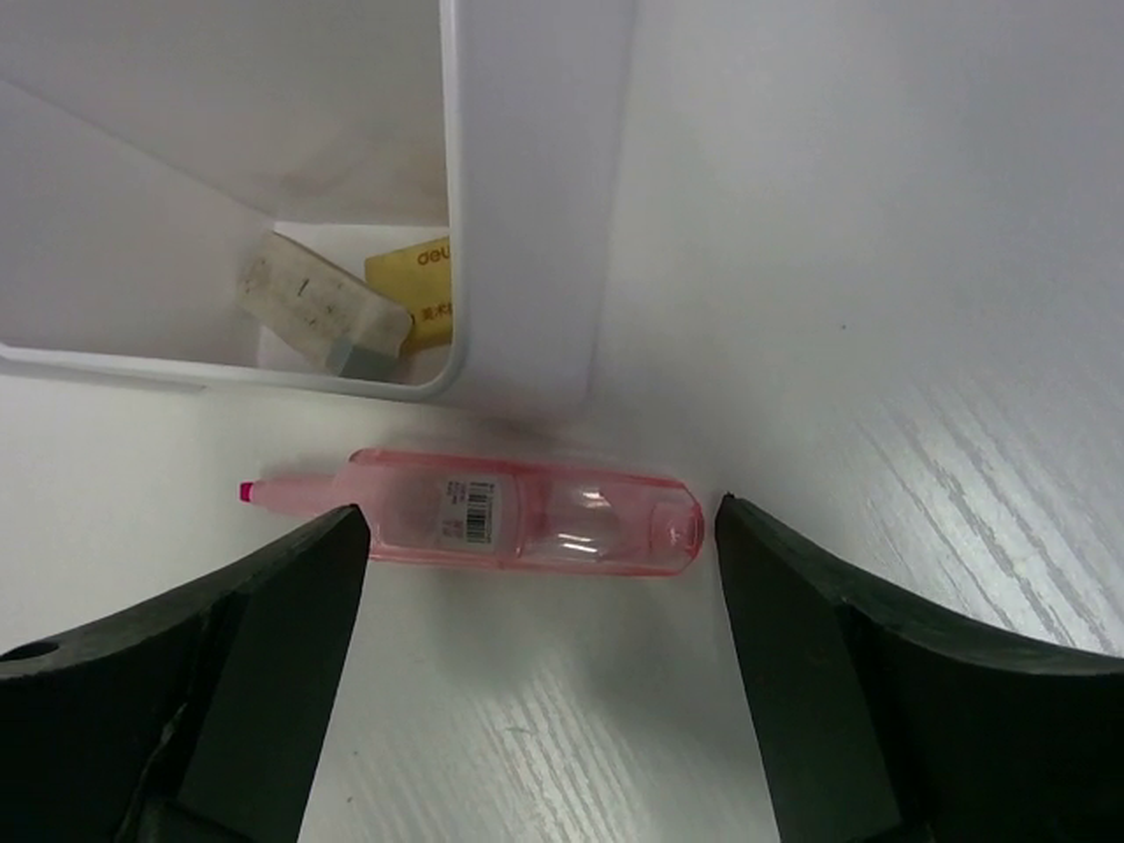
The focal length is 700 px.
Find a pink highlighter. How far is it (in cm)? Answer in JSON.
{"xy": [434, 508], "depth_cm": 15.5}
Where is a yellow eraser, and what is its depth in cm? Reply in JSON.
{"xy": [411, 276], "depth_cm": 15.5}
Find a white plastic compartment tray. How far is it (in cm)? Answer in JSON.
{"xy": [178, 127], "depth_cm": 13.1}
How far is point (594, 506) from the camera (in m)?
0.151
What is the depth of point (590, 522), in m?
0.151
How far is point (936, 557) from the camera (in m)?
0.137
